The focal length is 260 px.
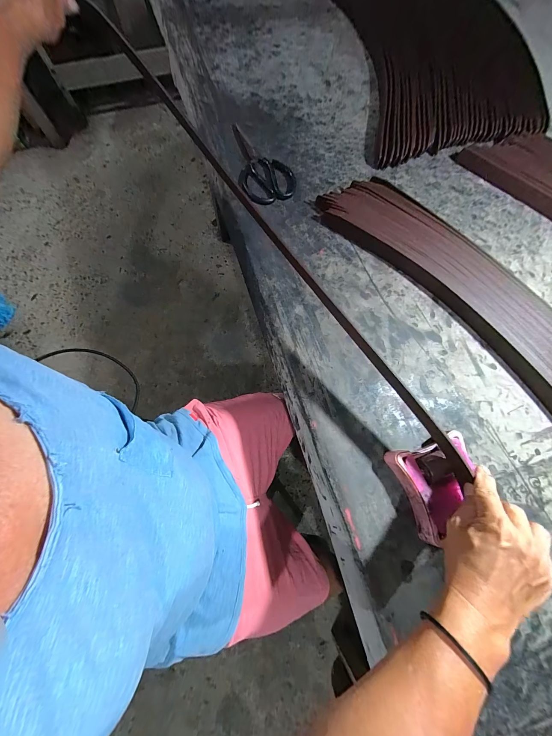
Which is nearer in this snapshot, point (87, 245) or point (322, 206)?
point (322, 206)

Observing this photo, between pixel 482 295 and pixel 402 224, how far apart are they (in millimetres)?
185

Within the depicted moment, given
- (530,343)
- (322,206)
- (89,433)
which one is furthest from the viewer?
(322,206)

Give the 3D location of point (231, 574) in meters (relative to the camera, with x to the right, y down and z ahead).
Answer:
(-0.067, 0.310, 0.396)

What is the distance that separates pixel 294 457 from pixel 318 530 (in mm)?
279

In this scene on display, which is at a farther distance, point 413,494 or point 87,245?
point 87,245

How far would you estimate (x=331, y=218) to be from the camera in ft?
1.634

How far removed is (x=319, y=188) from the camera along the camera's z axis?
1.762ft

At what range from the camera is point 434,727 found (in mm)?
194

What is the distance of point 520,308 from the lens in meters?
0.437

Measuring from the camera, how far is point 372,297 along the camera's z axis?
47.4 centimetres

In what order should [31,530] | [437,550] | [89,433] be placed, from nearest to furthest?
[31,530] < [89,433] < [437,550]

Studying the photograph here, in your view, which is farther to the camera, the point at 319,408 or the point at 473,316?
the point at 473,316

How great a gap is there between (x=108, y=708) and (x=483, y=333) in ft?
1.986

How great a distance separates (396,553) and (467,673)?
13.6 cm

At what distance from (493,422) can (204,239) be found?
148.8 cm

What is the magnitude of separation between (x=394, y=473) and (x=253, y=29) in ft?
3.751

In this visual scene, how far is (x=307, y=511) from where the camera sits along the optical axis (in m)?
1.031

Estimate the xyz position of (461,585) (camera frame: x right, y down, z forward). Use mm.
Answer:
(174, 205, 249)

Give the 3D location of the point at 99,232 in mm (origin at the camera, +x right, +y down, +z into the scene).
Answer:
(-940, -720, 1403)

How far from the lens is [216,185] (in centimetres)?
56.6

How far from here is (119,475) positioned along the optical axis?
233 millimetres

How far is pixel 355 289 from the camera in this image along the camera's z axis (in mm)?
476
